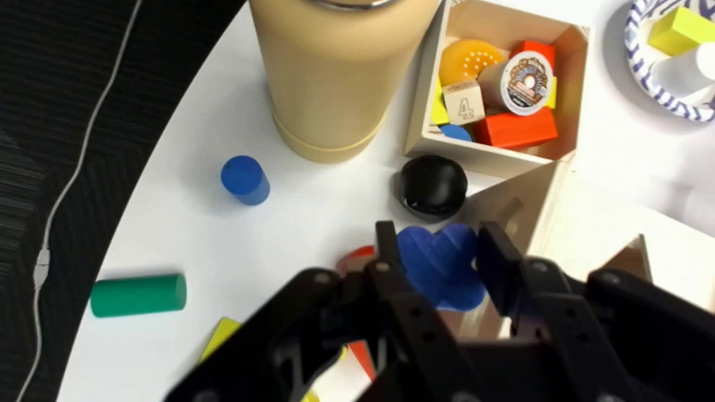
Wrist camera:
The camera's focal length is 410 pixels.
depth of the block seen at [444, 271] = 169 mm
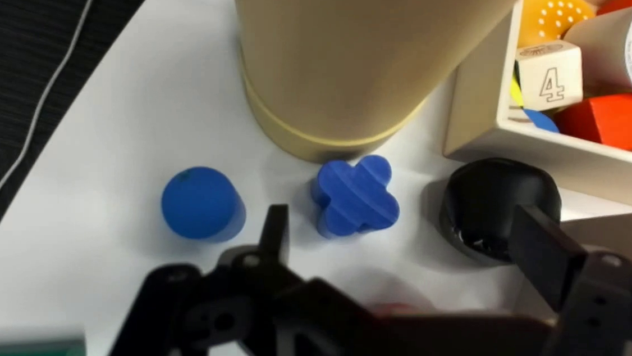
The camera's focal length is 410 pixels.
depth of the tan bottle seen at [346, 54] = 111 mm
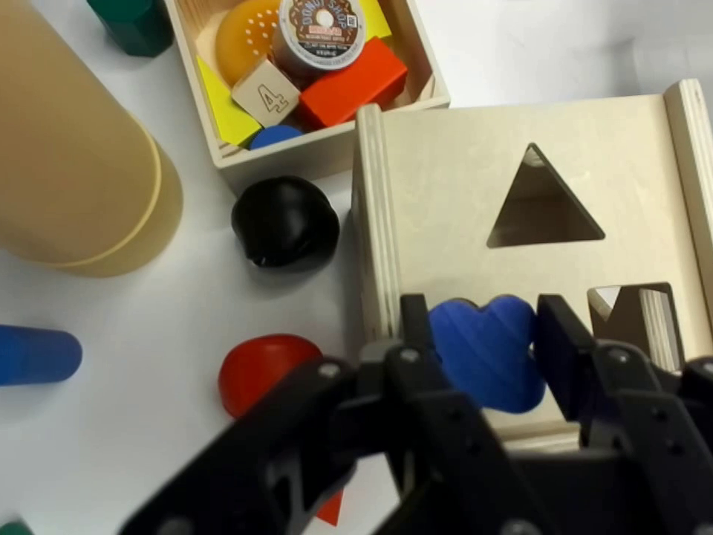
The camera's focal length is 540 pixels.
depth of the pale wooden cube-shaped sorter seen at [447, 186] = 212 mm
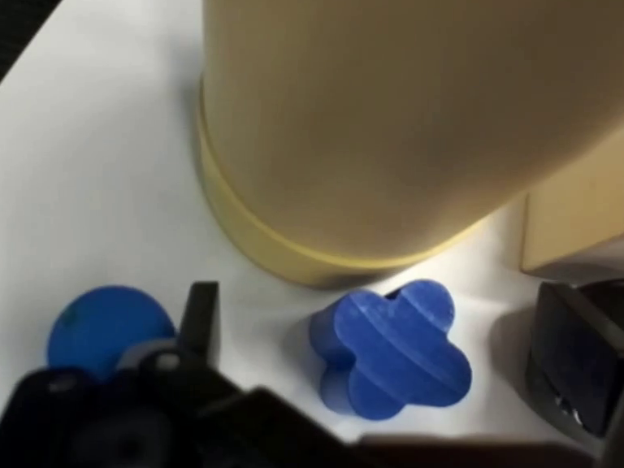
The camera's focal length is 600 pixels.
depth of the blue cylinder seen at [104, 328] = 131 mm
